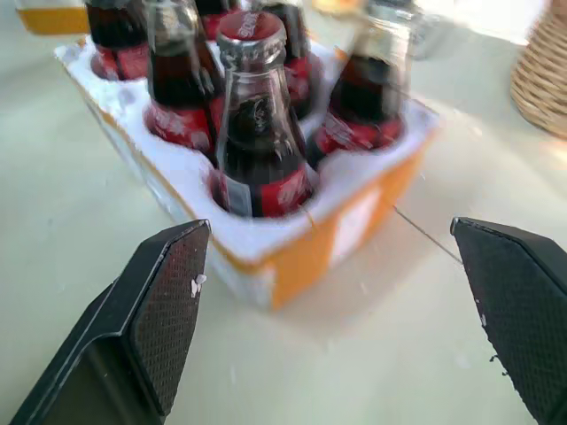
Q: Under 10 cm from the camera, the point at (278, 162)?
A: No
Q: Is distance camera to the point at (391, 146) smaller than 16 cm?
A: No
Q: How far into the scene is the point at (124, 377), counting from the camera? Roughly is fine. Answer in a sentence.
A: Measured from the camera, the point at (124, 377) is 6 cm away.
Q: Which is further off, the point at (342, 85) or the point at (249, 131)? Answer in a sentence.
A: Of the pair the point at (342, 85) and the point at (249, 131), the one farther out is the point at (342, 85).
